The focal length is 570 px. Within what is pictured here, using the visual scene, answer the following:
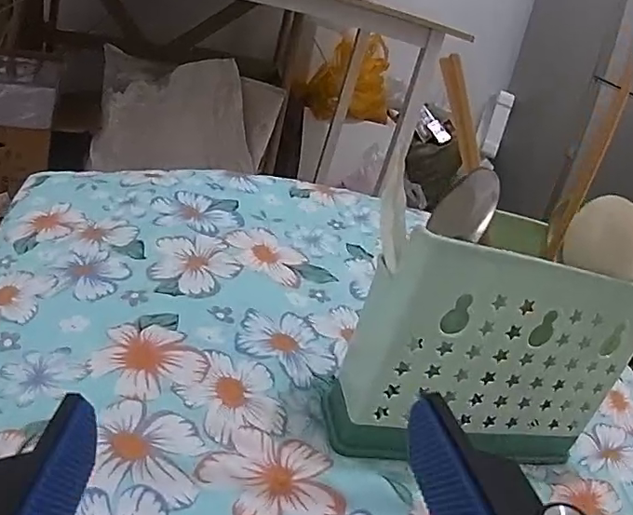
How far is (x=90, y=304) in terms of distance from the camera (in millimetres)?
338

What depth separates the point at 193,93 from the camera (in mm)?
1422

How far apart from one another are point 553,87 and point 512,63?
1.088 feet

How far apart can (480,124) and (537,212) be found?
51.0cm

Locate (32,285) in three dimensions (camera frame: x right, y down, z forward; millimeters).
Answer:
(-187, 18, 346)

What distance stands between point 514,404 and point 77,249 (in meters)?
0.317

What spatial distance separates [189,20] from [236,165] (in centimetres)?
60.8

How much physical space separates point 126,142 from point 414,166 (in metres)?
1.105

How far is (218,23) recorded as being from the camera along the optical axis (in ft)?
5.657

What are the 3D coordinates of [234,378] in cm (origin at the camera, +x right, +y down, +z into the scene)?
(-4.5, 6.7, 31.0)

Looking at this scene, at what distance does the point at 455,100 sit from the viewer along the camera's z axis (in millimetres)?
301

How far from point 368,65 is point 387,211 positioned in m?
1.762

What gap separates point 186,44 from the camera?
1747 millimetres

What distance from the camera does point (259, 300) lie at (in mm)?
391

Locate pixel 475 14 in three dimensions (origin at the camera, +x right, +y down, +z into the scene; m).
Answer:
(0.678, -0.996, 2.163)

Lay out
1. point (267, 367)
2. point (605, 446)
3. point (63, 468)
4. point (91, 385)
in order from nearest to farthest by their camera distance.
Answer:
1. point (63, 468)
2. point (91, 385)
3. point (267, 367)
4. point (605, 446)

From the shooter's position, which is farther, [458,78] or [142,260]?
[142,260]

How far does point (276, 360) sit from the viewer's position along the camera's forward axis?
13.50 inches

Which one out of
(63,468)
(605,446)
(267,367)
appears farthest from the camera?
(605,446)

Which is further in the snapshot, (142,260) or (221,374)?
(142,260)

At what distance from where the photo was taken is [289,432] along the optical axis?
30.4 centimetres

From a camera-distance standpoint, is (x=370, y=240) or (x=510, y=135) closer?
(x=370, y=240)

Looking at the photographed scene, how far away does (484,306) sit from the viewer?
27.8 centimetres
